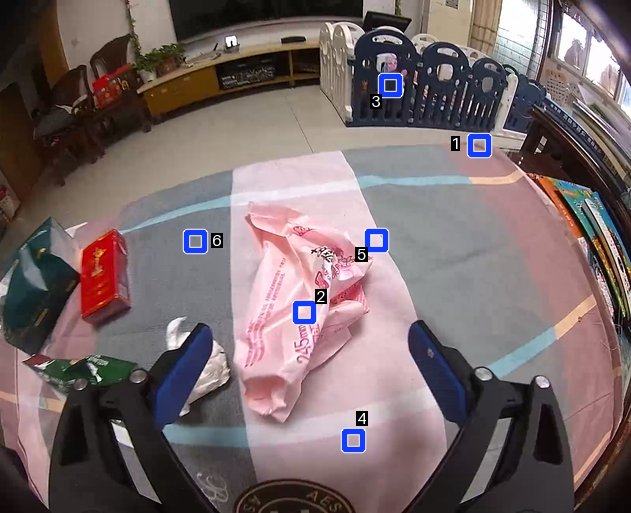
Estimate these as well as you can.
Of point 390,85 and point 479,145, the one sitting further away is point 390,85.
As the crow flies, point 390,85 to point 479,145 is 102.2 cm.
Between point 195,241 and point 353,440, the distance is 20.4 cm.
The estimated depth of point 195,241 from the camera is 20.6 cm.
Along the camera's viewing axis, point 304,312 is 11.8 cm out.
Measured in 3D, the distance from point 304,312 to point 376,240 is 10.7 cm.
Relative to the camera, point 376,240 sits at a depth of 19.9 cm.
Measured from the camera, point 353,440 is 11.8 cm away.
